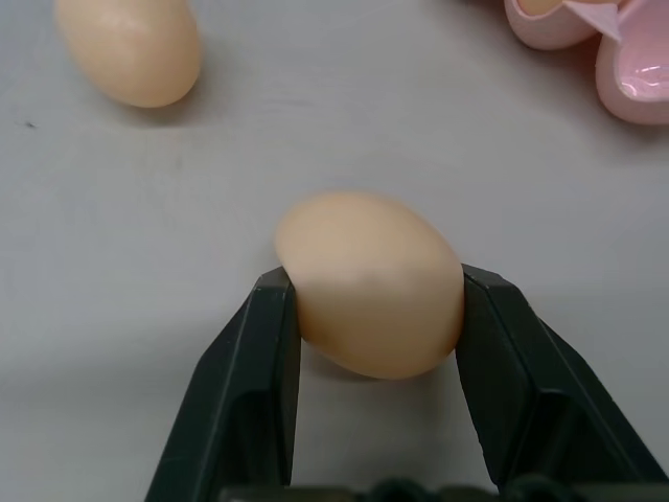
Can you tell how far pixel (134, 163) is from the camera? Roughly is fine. 12 centimeters.
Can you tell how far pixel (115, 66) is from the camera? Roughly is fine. 11 centimeters.
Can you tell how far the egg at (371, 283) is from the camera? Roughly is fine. 8 centimeters.
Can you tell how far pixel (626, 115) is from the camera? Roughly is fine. 14 centimeters.
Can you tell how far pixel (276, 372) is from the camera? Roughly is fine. 6 centimeters.
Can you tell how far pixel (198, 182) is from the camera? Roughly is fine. 12 centimeters.
